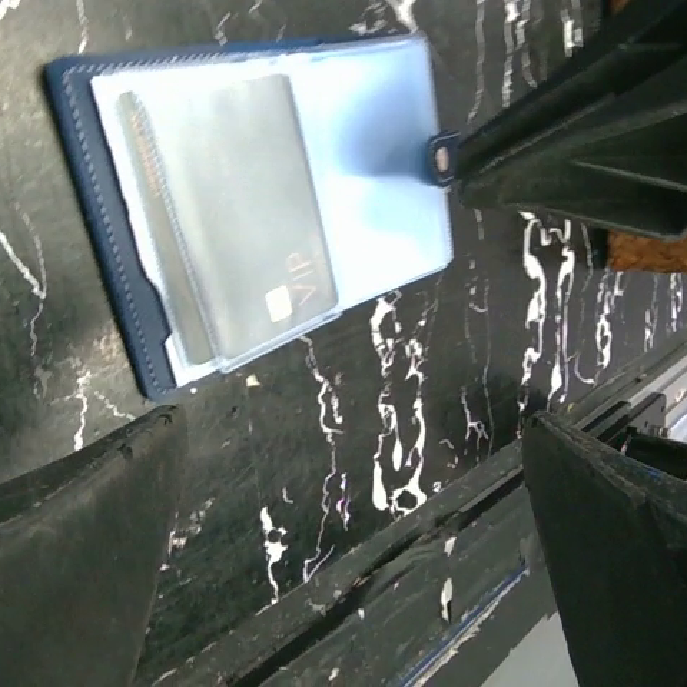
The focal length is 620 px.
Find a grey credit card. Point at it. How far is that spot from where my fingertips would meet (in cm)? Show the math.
Where the fingertips would meet: at (352, 423), depth ≈ 14.9 cm
Grey credit card: at (228, 132), depth ≈ 19.6 cm
Forward = object depth - fingertip depth = 19.6 - 14.9 = 4.7 cm
Right of the fingertips ≈ -4.0 cm
Down from the fingertips ≈ -8.7 cm
Total distance = √(forward² + right² + down²) = √(4.7² + (-4.0)² + (-8.7)²) = 10.7 cm
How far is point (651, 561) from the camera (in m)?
0.09
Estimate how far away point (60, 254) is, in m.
0.18
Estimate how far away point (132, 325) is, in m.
0.19
